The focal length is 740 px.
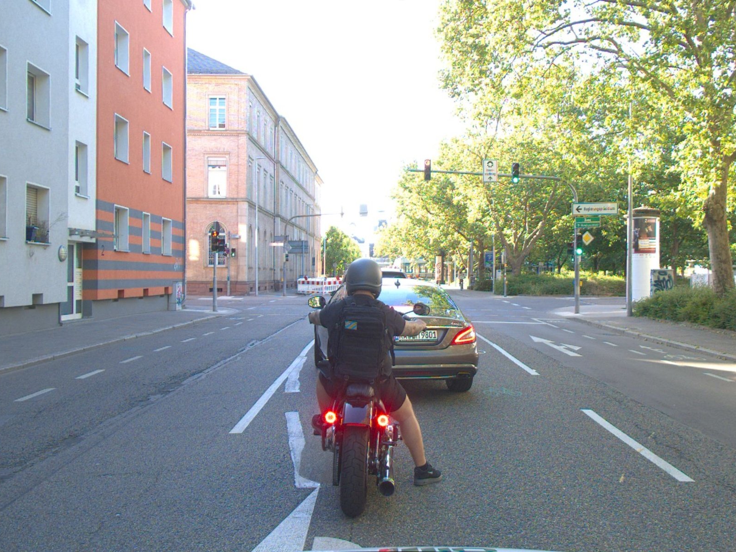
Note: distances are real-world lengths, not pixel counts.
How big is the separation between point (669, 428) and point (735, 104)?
16810 millimetres

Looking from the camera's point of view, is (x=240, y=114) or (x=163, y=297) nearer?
(x=163, y=297)

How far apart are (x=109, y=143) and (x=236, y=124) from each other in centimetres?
2611

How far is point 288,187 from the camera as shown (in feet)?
219

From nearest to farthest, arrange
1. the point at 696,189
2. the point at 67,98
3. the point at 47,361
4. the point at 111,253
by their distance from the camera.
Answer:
1. the point at 47,361
2. the point at 67,98
3. the point at 696,189
4. the point at 111,253

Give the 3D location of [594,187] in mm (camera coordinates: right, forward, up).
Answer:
(15146, 49107, 5639)

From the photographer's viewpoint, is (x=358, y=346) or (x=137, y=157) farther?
(x=137, y=157)

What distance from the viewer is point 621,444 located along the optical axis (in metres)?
6.80

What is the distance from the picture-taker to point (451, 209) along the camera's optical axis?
70.9 meters

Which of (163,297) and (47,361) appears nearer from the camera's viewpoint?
(47,361)

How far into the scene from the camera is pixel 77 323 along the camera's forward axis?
2086cm

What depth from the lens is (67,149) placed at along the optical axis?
65.7 feet

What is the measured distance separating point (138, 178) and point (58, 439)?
19.6 metres

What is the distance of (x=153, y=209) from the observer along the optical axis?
27.4m

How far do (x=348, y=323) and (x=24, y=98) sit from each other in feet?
50.8

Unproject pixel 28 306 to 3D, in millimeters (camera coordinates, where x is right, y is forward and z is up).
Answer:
(-8002, 17874, -674)

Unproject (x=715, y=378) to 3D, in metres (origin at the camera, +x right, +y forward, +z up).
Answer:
(5.39, 11.31, -1.52)

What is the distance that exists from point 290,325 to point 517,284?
115 feet

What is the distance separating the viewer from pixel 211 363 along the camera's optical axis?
43.8 feet

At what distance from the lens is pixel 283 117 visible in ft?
198

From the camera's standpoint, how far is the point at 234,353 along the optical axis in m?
14.8

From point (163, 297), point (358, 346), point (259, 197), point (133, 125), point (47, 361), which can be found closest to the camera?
point (358, 346)

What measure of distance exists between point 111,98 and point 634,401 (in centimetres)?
1913
